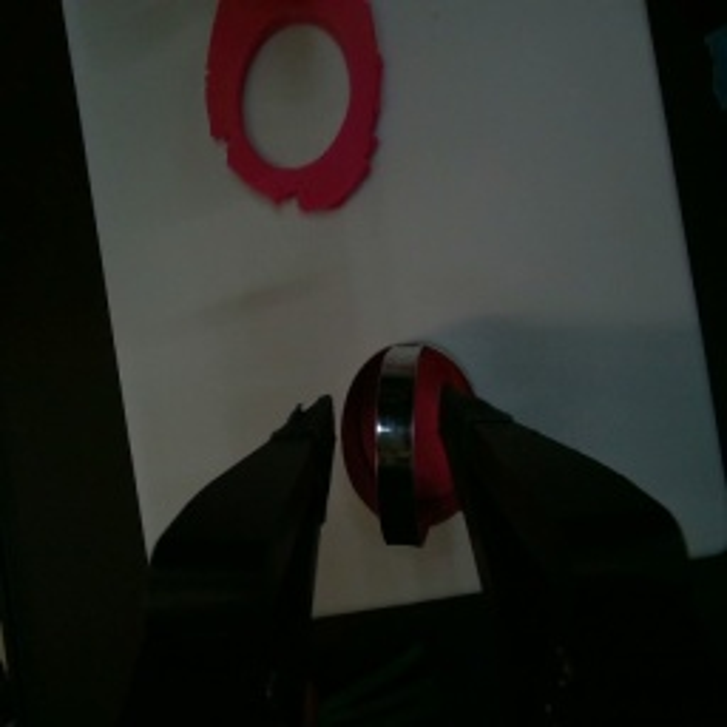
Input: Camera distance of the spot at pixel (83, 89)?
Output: That's 23.7 cm.
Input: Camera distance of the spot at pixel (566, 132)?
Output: That's 18.6 cm.
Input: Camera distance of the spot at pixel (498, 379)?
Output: That's 19.7 cm.
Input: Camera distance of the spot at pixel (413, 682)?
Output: That's 21.0 cm.
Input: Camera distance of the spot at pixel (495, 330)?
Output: That's 19.6 cm.
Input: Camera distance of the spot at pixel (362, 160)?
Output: That's 20.3 cm.
